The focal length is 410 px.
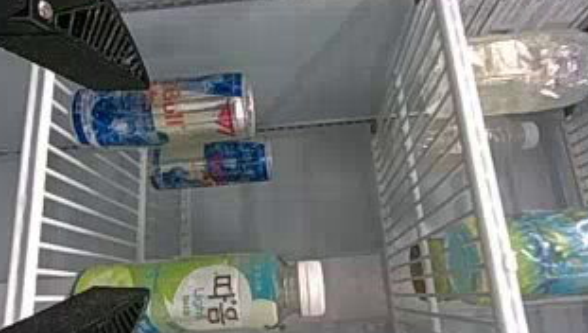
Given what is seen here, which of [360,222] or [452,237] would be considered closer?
[452,237]

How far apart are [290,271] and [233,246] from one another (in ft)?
1.036

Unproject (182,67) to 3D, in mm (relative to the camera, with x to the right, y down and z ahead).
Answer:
(-116, -103, 433)

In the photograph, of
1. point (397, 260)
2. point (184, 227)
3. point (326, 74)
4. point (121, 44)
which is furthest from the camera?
point (184, 227)

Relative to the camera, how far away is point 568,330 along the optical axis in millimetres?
538

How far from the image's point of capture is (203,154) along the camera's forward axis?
44.5 cm

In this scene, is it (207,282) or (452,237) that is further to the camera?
(452,237)

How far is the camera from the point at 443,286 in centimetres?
33.8

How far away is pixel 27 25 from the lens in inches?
4.89

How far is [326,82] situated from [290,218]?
0.211 meters

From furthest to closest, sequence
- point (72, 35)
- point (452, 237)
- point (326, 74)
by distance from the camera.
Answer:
point (326, 74), point (452, 237), point (72, 35)

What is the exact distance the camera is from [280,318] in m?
0.280

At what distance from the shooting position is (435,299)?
0.374m

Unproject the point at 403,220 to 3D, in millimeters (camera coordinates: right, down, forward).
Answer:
(131, 65, 488)

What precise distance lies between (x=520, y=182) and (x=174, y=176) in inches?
19.23

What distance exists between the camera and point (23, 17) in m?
0.121

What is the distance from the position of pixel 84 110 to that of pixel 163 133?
0.061m

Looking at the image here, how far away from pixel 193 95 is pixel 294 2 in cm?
12.3

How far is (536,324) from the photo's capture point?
1.779 ft

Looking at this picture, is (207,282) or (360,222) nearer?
(207,282)

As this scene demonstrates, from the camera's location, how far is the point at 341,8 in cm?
36.5

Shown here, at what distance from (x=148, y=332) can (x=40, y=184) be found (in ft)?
0.399

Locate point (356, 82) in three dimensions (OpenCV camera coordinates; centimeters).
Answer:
(7.4, -10.0, 49.5)
